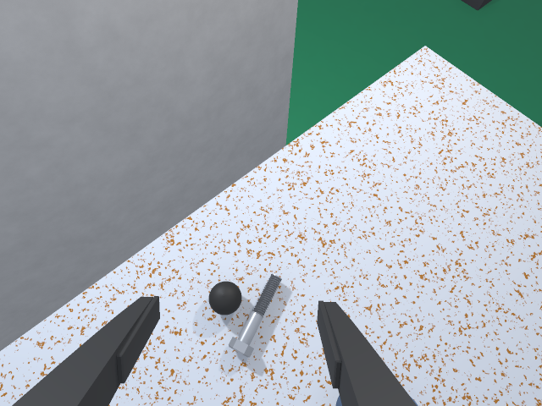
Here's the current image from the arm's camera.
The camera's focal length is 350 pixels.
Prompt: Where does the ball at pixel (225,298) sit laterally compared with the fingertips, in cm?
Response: 4cm left or so.

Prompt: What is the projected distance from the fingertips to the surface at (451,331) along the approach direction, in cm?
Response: Around 24cm forward.

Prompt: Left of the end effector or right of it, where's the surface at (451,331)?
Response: right

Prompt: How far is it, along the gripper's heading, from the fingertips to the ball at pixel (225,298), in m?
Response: 0.23m or so.

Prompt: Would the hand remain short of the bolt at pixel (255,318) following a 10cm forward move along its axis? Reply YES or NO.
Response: YES

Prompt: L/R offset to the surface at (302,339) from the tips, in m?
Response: 0.05m right, roughly.

